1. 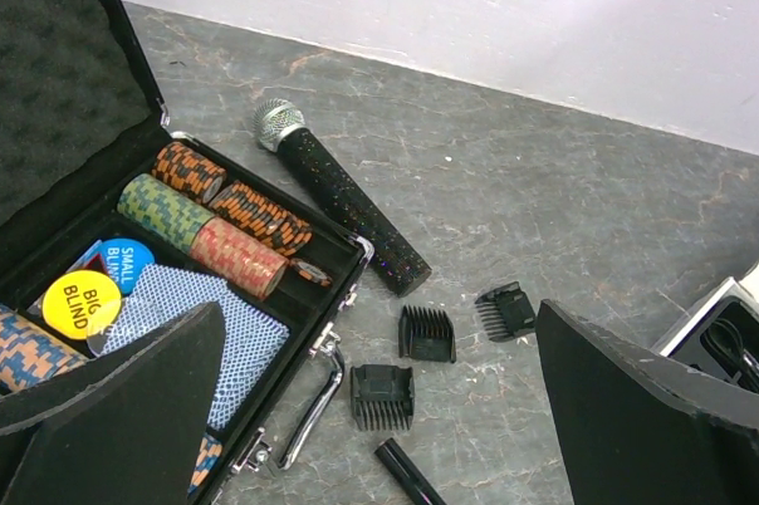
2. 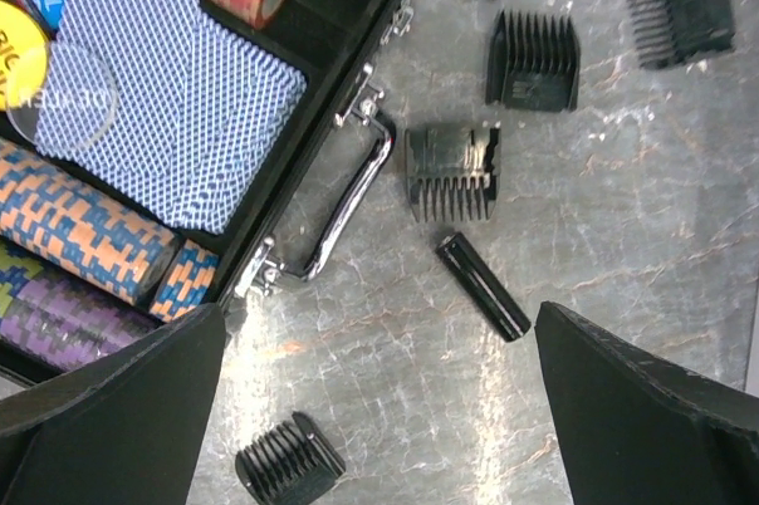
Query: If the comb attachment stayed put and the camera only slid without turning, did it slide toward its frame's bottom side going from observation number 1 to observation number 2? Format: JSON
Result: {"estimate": "yes"}
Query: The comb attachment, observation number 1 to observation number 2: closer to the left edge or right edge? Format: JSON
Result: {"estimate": "right edge"}
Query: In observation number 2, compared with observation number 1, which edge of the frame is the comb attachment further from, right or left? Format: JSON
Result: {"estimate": "left"}
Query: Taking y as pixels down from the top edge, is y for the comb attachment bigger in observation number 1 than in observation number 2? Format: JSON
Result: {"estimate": "yes"}
